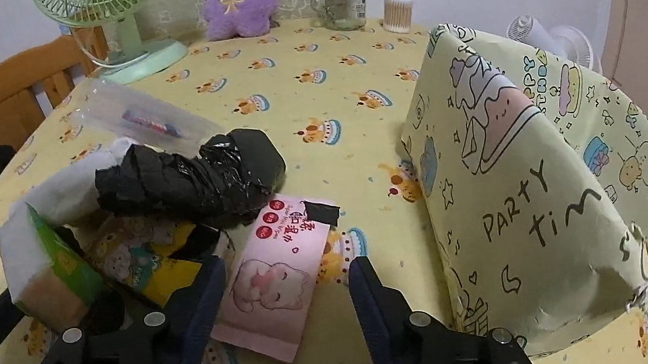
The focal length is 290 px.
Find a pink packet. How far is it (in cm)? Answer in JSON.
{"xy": [274, 276], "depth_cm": 13.2}
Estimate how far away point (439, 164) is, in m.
0.13
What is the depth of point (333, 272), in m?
0.14
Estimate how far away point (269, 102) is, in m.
0.27
